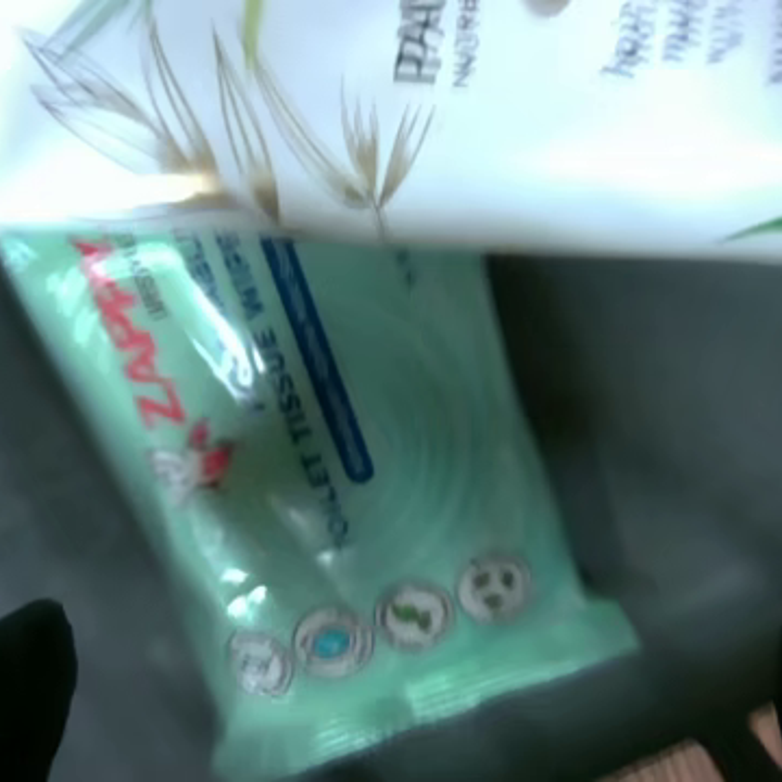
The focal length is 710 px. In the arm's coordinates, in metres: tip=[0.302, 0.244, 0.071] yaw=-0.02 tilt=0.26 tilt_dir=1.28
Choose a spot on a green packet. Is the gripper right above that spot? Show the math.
Green packet: pixel (283, 368)
Going straight down, the gripper lands at: (395, 539)
Error right in the picture ~ -0.019 m
Error up in the picture ~ 0.033 m
Picture right, in the arm's axes = (cos(yaw), sin(yaw)) = (cos(-0.02), sin(-0.02)) = (1.000, -0.020)
Picture up, in the arm's axes = (-sin(yaw), cos(yaw)) = (0.020, 1.000)
Move = error right * picture right + error up * picture up = -0.019 * (1.000, -0.020) + 0.033 * (0.020, 1.000) = (-0.018, 0.033) m
New position = tip + move = (0.302, 0.244) + (-0.018, 0.033) = (0.284, 0.277) m
Distance to move = sqrt((-0.018)**2 + 0.033**2) = 0.038 m
Lined up (within 0.02 m)? 0.038 >= 0.02, so no
